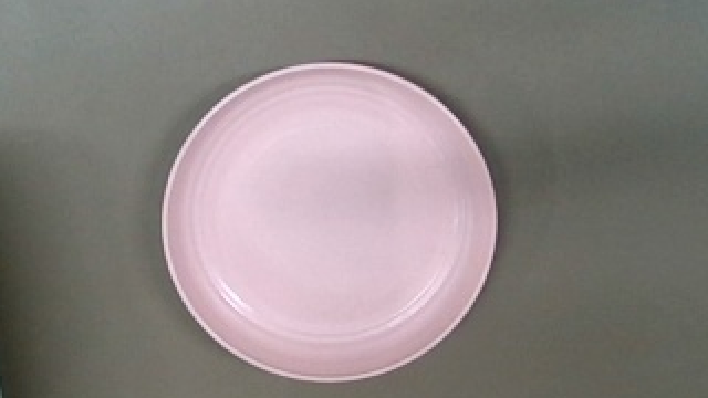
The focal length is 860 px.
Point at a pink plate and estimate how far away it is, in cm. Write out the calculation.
Location: (330, 197)
Opposite edges: (164, 223), (496, 223)
Apparent span = 496 - 164 = 332 px
Actual span ~ 19.9 cm
Depth = focal length * actual span / apparent span = 860 * 19.9 / 332 = 51.5 cm
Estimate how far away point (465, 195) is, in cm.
51.6
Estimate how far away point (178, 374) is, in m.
0.557
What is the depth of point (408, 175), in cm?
51.9
